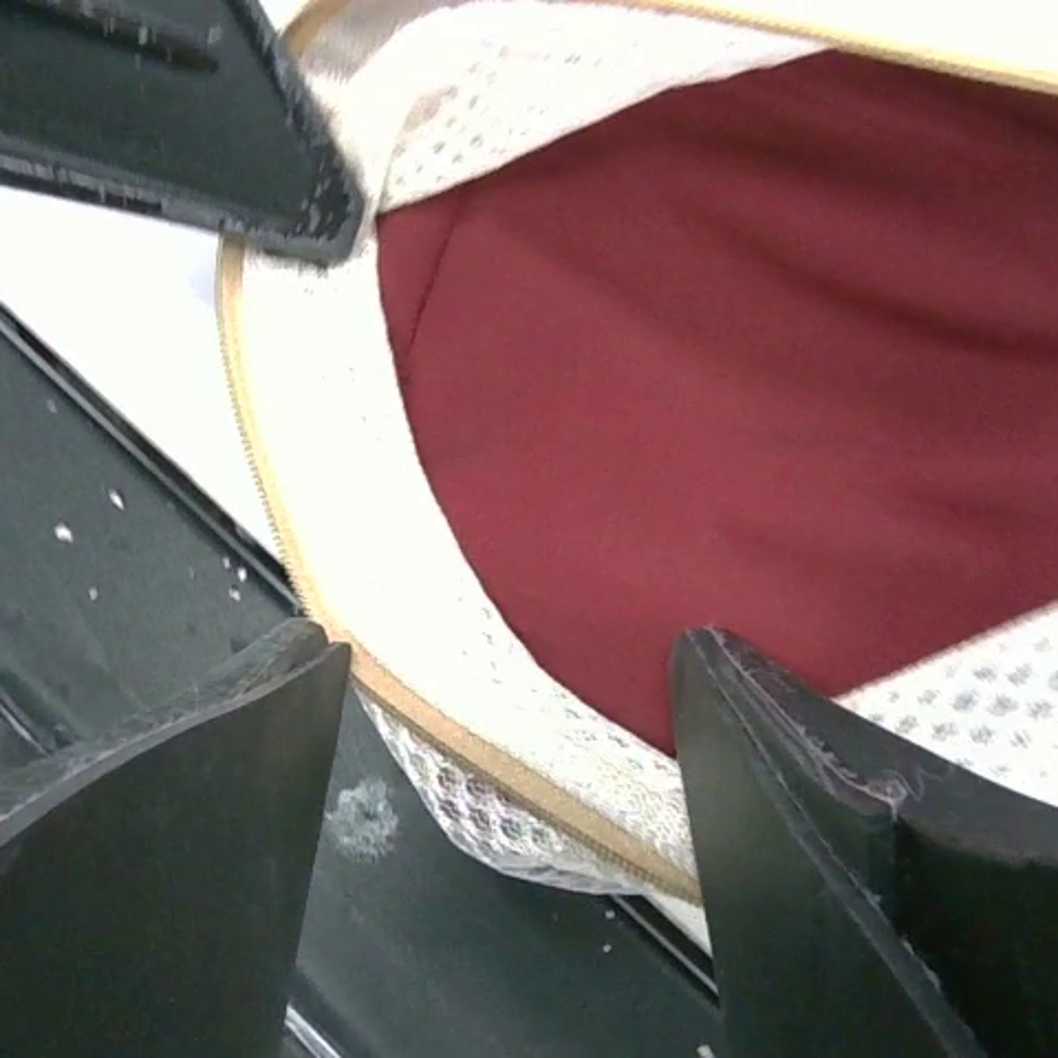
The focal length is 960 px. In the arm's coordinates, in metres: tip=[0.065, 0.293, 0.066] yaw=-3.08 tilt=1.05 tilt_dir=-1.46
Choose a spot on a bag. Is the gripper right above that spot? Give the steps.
Bag: at (959, 281)
Where the gripper would land: (510, 648)
Offset right in the picture ≈ 0.085 m
Offset up in the picture ≈ 0.070 m
Picture right, in the arm's axes = (cos(yaw), sin(yaw)) = (cos(-3.08), sin(-3.08)) = (-0.998, -0.062)
Picture up, in the arm's axes = (-sin(yaw), cos(yaw)) = (0.062, -0.998)
Move = offset right × picture right + offset up × picture up = 0.085 × (-0.998, -0.062) + 0.070 × (0.062, -0.998) = (-0.080, -0.075) m
New position = tip + move = (0.065, 0.293) + (-0.080, -0.075) = (-0.015, 0.218) m
Length of the move = √((-0.080)² + (-0.075)²) = 0.110 m
Lined up (within 0.02 m)? 0.110 ≥ 0.02, so no
